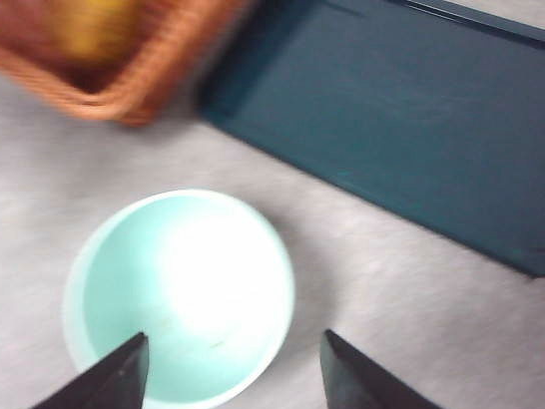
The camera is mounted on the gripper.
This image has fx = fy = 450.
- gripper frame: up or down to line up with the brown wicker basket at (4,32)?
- up
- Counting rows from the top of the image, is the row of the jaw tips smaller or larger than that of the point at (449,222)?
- larger
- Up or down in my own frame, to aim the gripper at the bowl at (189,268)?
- down
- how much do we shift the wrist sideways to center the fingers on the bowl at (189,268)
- left by 1.2 inches
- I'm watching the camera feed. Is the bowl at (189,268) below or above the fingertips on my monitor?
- above
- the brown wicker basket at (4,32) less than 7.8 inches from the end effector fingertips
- no
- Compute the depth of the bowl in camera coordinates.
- 11.8 inches
